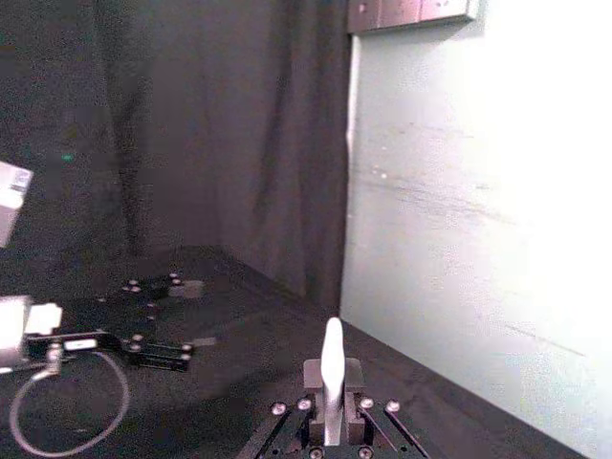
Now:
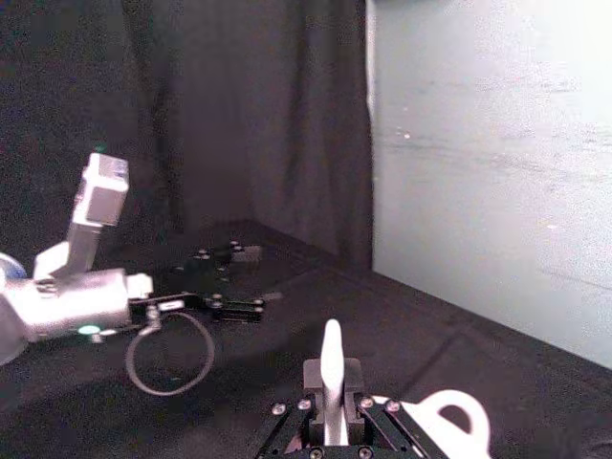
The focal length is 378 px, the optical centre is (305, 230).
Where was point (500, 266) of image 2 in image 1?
[469, 319]
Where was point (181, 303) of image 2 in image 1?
[93, 343]
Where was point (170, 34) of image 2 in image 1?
[146, 47]
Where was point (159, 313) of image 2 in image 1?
[62, 353]
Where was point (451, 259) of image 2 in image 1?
[420, 306]
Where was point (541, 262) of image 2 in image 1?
[511, 319]
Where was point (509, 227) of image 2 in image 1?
[480, 279]
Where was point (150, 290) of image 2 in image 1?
[58, 324]
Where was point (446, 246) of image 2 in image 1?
[415, 292]
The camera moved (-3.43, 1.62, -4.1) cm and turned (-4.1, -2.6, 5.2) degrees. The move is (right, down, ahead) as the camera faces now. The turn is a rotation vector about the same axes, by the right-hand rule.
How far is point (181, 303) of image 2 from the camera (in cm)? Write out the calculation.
Match in image 1: (93, 343)
Lens distortion: small
Without the rotation = (93, 343) rotated by (4.1, 2.6, -5.2) degrees = (128, 329)
Shift in x = 128 - 181 = -53 px
Pixels from centre = 128 - 305 = -177 px
Depth = (focal length × move right - pixels from centre × move ahead) / shift = (378 × (-3.43) - (-177) × (-4.1)) / (-53) = (-1296.54 - 725.7) / (-53) = -2022.24 / (-53) = 38.2 cm
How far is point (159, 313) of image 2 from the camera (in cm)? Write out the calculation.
Match in image 1: (62, 353)
Lens distortion: small
Without the rotation = (62, 353) rotated by (4.1, 2.6, -5.2) degrees = (101, 340)
Shift in x = 101 - 159 = -58 px
Pixels from centre = 101 - 305 = -204 px
Depth = (focal length × move right - pixels from centre × move ahead) / shift = (378 × (-3.43) - (-204) × (-4.1)) / (-58) = (-1296.54 - 836.4) / (-58) = -2132.94 / (-58) = 36.8 cm
